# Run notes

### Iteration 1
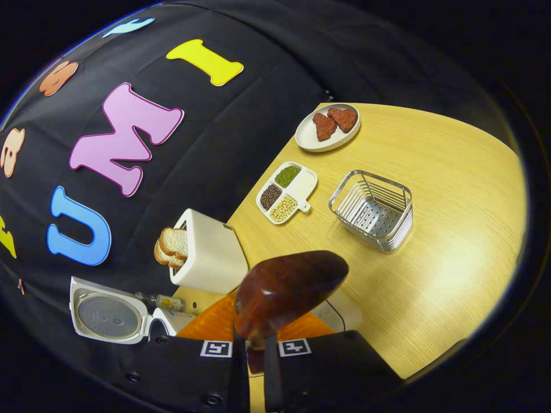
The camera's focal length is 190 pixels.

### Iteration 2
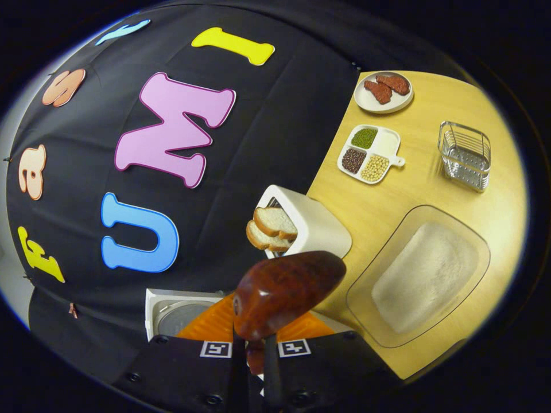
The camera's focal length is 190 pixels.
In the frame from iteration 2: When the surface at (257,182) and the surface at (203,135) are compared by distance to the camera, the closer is the surface at (203,135).
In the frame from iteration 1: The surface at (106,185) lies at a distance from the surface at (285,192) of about 578mm.
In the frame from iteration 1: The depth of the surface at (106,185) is 412mm.
